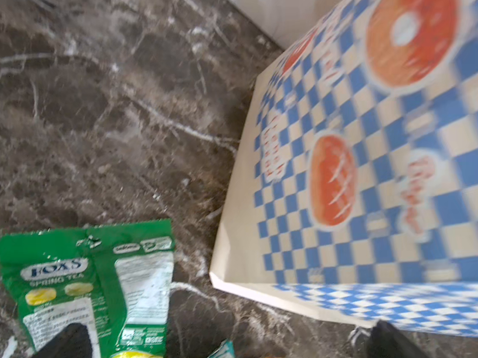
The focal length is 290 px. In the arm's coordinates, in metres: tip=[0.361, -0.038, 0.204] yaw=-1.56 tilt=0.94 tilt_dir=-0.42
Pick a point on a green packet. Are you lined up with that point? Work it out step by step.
Green packet: at (91, 276)
Spot straight below the gripper: (132, 312)
Error right in the picture ~ -0.032 m
Error up in the picture ~ 0.024 m
Picture right, in the arm's axes = (cos(yaw), sin(yaw)) = (cos(-1.56), sin(-1.56)) = (0.011, -1.000)
Picture up, in the arm's axes = (-sin(yaw), cos(yaw)) = (1.000, 0.011)
Move = error right * picture right + error up * picture up = -0.032 * (0.011, -1.000) + 0.024 * (1.000, 0.011) = (0.024, 0.032) m
Target = tip + move = (0.361, -0.038) + (0.024, 0.032) = (0.385, -0.006) m
Distance to move = sqrt(0.024**2 + 0.032**2) = 0.040 m
Lined up (within 0.02 m)? 0.040 >= 0.02, so no
